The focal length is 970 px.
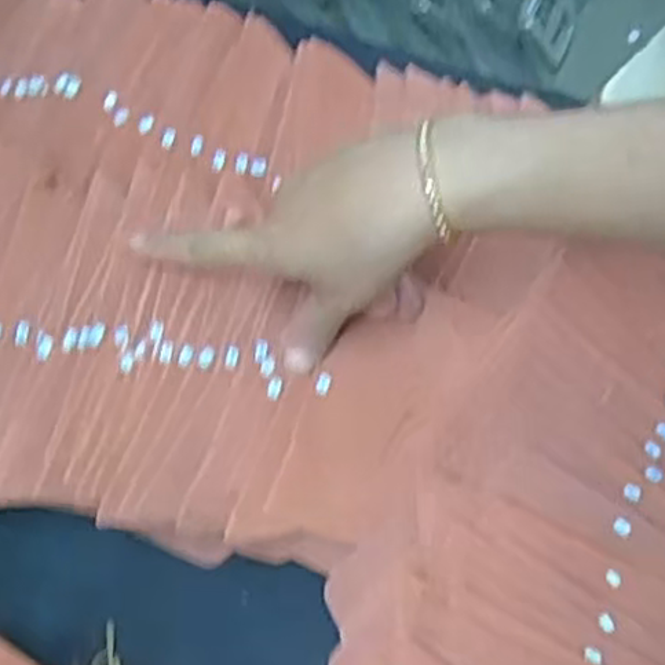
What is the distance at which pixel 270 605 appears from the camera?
49.2 cm

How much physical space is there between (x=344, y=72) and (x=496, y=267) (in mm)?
149

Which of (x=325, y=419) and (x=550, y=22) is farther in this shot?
(x=550, y=22)

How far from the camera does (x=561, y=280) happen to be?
0.454 metres

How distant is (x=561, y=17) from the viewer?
630 millimetres

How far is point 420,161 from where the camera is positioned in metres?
0.388

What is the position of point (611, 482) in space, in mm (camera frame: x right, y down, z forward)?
(127, 68, 459)

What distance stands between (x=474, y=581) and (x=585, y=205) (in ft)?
0.559

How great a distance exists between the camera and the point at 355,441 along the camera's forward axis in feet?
1.514

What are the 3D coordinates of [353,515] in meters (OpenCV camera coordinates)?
(0.009, 0.086, 0.457)

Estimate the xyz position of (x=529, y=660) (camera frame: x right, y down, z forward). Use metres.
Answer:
(0.086, 0.144, 0.438)

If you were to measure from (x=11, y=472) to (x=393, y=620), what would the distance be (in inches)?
7.63

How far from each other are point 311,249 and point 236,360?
0.083 meters

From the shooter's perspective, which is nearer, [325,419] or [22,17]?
[325,419]

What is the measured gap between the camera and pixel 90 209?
474mm

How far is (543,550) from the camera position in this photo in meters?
0.443

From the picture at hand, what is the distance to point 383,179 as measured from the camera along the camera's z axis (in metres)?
0.393

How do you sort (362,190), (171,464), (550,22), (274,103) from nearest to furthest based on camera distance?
1. (362,190)
2. (171,464)
3. (274,103)
4. (550,22)

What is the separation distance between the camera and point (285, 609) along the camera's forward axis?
1.614 feet

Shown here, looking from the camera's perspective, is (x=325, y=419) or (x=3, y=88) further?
(x=3, y=88)

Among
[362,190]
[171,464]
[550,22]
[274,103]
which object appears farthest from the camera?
[550,22]

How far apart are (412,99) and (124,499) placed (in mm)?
279

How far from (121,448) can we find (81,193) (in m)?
0.129
